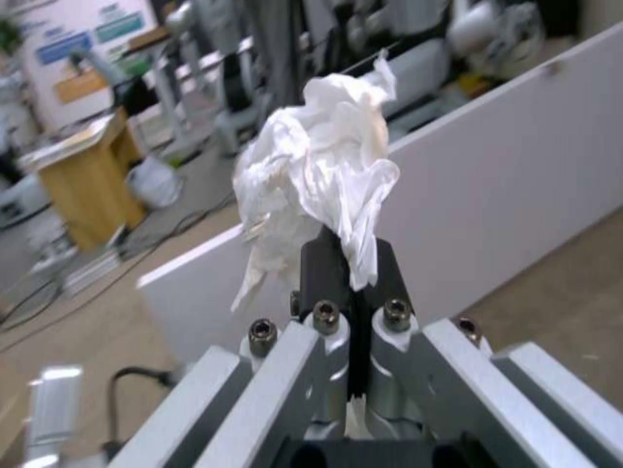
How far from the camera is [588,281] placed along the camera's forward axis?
2.546ft

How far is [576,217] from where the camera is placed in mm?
825

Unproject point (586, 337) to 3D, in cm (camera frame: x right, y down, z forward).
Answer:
(60.3, 17.1, 69.0)

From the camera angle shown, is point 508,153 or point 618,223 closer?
point 508,153

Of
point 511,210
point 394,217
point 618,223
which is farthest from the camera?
point 618,223

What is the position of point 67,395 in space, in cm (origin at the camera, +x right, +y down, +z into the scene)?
(-20.3, 10.0, 25.8)

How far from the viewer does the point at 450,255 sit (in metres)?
0.722

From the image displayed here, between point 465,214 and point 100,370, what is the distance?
1.146 meters

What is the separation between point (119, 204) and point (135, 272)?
1.608 feet

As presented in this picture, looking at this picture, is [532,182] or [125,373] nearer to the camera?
[532,182]

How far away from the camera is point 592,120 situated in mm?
734

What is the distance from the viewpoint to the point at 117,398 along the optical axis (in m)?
0.935

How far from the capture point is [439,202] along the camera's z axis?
0.663 metres

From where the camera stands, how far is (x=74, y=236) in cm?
175.4

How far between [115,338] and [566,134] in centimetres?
141.7

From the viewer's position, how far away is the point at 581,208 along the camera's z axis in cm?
82.0

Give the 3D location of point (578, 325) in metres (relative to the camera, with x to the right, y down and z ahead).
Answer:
(0.605, 0.157, 0.711)

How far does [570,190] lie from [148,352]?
1.258m

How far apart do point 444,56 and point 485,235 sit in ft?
2.028

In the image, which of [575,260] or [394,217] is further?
[575,260]

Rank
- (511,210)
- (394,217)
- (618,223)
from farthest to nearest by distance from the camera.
1. (618,223)
2. (511,210)
3. (394,217)

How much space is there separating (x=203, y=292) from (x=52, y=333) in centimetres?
113.3

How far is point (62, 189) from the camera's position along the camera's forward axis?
5.548ft
